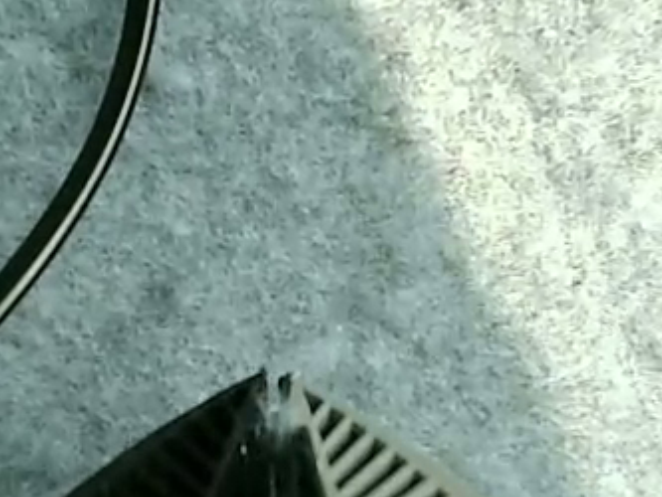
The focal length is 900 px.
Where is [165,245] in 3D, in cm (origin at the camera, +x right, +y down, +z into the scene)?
(-2.7, 0.0, 14.7)

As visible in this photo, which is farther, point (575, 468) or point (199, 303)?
point (575, 468)

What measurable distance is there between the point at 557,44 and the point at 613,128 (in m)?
0.02

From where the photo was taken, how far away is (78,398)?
0.495ft

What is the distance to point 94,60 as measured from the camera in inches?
5.38

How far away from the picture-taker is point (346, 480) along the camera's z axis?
0.10m

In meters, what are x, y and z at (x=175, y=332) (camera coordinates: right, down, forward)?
(-0.026, 0.014, 0.151)

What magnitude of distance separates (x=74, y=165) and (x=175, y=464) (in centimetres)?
5.2

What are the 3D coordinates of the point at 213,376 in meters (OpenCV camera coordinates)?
(-0.020, 0.022, 0.155)

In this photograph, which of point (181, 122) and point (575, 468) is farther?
point (575, 468)

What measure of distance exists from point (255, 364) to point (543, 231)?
2.19 inches

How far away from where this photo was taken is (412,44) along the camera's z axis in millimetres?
146

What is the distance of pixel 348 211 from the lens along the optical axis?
151 mm

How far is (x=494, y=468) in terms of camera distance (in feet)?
0.56

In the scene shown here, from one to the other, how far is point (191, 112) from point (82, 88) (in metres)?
0.02

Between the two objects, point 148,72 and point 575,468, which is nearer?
point 148,72

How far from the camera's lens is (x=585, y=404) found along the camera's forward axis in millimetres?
171

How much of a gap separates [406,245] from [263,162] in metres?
0.03

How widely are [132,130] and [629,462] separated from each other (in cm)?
11.3

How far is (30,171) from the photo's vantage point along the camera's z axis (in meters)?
0.14

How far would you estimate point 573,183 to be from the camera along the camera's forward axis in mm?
158
